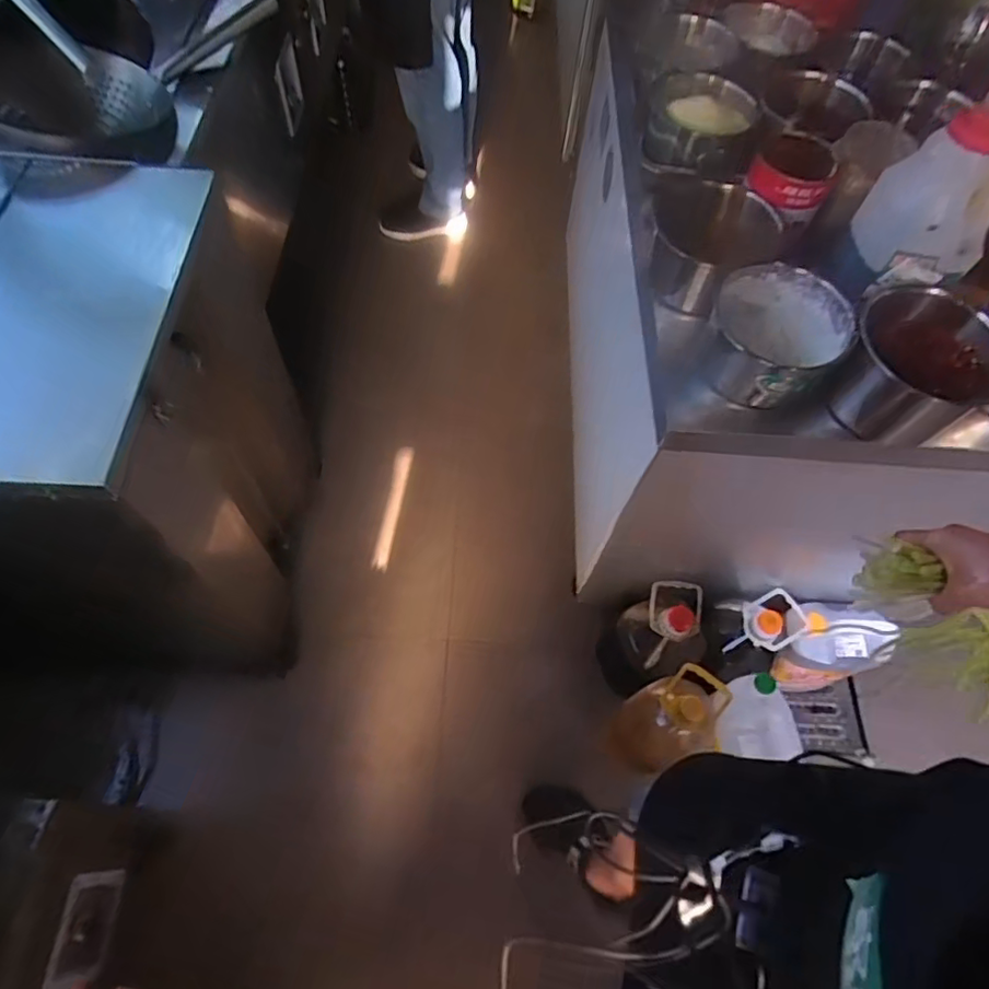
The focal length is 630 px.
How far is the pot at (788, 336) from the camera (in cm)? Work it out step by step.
Opposite edges: (710, 342), (854, 341)
Actual size ≈ 17.1 cm
Size in pixels = √((854 - 710)² + (342 - 341)²) = 144 px
Distance = focal length × actual size / size in pixels = 630 × 17.1 / 144 = 74.8 cm
